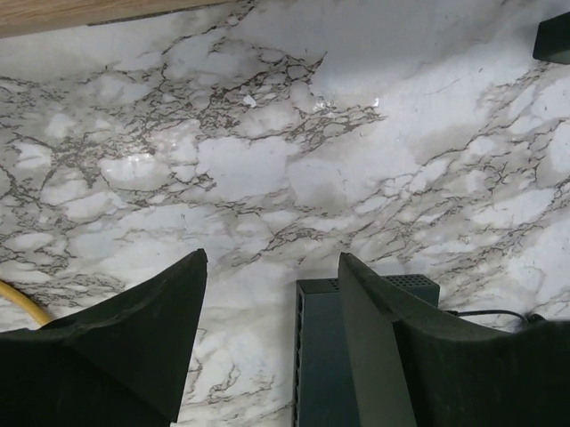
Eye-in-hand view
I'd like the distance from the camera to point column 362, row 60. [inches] Estimated at 9.0 in.
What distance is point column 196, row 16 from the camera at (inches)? Approximately 8.0 in.
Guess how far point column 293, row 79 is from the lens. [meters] It's roughly 0.222 m from the lens.
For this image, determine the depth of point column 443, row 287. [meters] Maybe 0.276 m.
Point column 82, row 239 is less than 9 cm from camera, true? no
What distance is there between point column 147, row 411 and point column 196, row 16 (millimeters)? Estimated: 205 mm.
